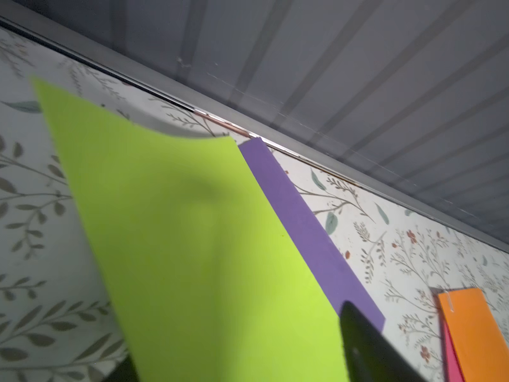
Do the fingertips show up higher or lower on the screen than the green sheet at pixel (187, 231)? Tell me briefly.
In the frame, the fingertips appear lower than the green sheet at pixel (187, 231).
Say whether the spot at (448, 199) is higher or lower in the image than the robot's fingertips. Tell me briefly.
The spot at (448, 199) is higher in the image.
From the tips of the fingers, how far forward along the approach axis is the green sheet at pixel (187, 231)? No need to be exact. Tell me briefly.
Close to 6 cm.
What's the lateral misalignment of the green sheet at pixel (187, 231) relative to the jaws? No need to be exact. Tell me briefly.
About 5 cm left.
